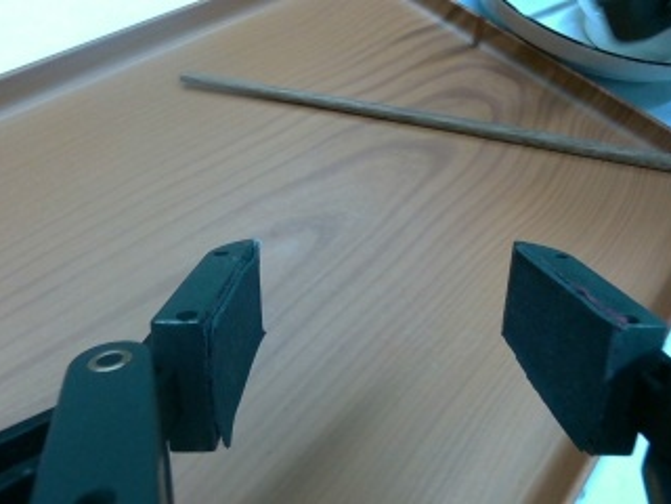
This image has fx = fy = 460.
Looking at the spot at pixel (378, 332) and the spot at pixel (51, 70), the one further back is the spot at pixel (51, 70).
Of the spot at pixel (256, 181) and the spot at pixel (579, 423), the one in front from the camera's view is the spot at pixel (579, 423).
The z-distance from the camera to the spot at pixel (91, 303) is 158 mm.
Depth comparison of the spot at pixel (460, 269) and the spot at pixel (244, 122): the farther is the spot at pixel (244, 122).
